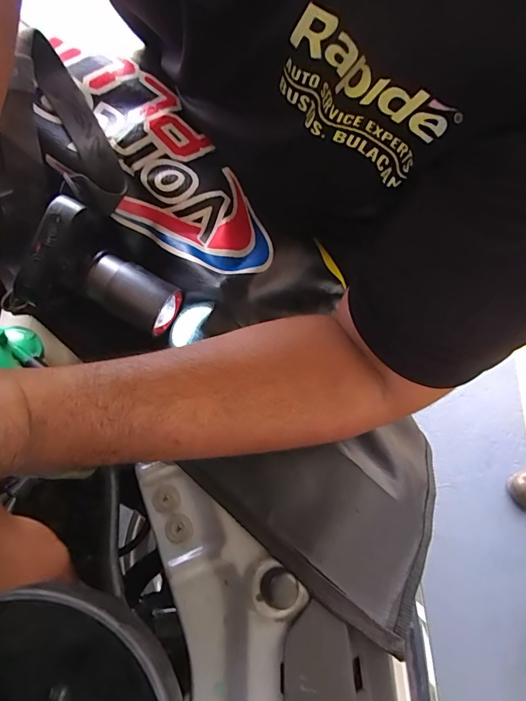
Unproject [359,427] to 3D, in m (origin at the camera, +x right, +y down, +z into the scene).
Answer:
(0.063, 0.050, 0.261)

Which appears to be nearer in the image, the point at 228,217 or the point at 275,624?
the point at 275,624

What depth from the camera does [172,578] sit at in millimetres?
292

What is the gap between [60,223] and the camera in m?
0.28

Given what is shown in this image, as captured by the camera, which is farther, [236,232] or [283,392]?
[236,232]

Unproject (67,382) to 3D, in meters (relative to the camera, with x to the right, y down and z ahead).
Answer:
(-0.102, 0.017, 0.209)

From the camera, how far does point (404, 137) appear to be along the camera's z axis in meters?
0.19

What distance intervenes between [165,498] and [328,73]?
29.3 cm

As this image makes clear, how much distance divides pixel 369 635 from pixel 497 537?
1268 millimetres

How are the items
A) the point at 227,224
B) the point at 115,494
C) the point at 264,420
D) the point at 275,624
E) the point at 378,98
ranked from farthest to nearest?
the point at 227,224, the point at 115,494, the point at 275,624, the point at 264,420, the point at 378,98

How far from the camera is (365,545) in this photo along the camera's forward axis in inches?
11.36

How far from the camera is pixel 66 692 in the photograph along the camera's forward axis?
0.20m

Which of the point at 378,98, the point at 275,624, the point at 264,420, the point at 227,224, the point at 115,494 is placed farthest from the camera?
the point at 227,224

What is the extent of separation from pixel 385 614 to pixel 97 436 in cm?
23.0

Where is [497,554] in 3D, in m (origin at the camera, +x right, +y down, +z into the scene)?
(0.743, 0.647, 1.265)

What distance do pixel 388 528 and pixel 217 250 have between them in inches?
9.97

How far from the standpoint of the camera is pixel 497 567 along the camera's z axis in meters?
1.27

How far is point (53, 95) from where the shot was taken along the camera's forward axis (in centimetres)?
30.6

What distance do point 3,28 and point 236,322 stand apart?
0.693 feet

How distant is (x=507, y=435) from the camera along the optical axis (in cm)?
132.5

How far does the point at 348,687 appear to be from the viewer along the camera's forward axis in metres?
0.26

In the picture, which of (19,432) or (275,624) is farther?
(275,624)

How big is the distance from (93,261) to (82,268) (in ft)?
0.04
